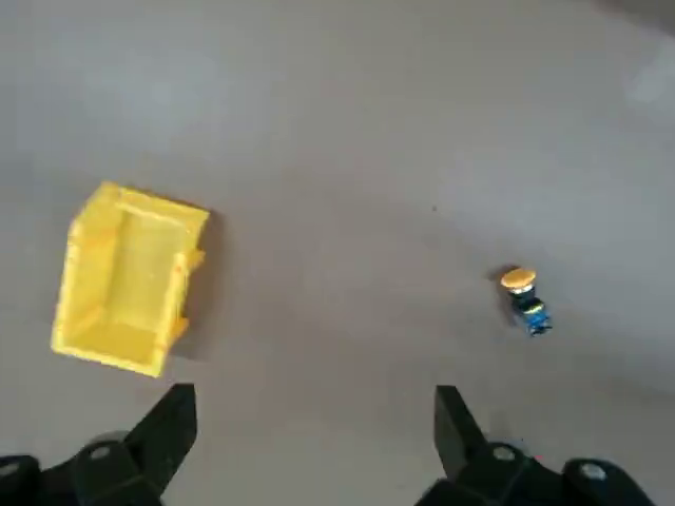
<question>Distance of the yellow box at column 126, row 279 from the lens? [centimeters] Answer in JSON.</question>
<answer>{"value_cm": 48}</answer>
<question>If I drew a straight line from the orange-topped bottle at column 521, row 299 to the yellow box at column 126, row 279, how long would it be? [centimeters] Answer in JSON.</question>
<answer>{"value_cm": 47}</answer>
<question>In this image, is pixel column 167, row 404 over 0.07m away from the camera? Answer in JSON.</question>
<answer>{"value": true}</answer>
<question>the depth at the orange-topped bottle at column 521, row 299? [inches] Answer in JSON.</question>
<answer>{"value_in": 19}</answer>
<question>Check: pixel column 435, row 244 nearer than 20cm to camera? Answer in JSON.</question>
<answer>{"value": false}</answer>
